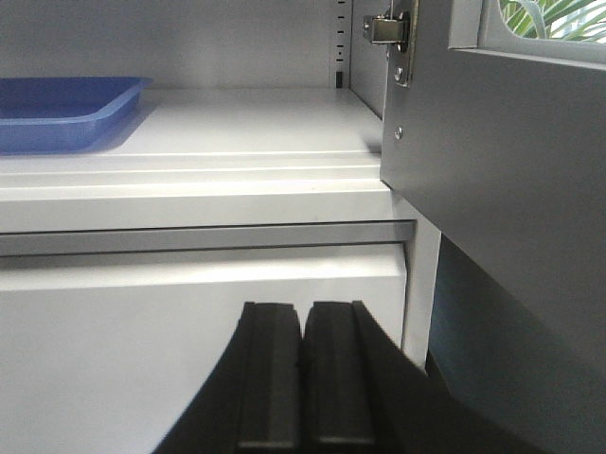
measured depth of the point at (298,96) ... 0.668 metres.
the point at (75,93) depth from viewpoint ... 0.591 metres.
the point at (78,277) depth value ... 0.342 metres.
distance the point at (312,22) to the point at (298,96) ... 0.129 metres.
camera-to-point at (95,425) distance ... 0.387 metres.
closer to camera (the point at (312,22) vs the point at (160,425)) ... The point at (160,425).
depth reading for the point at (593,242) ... 0.160 metres.
